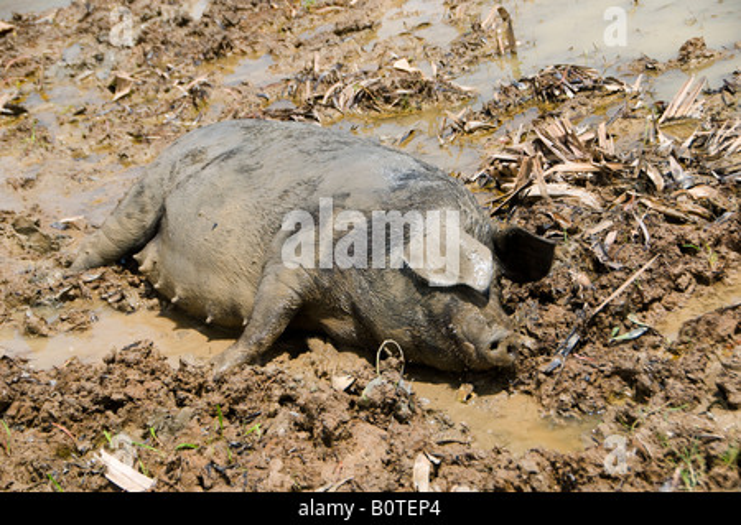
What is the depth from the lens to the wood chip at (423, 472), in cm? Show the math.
Opposite edges: (422, 452), (421, 492)
True size across the line of sight ≈ 17.6 cm
Apparent size = sqrt((422 - 421)^2 + (492 - 452)^2) = 40 px
Focal length ≈ 700 px
Distance = focal length * true size / apparent size = 700 * 17.6 / 40 = 308.0 cm
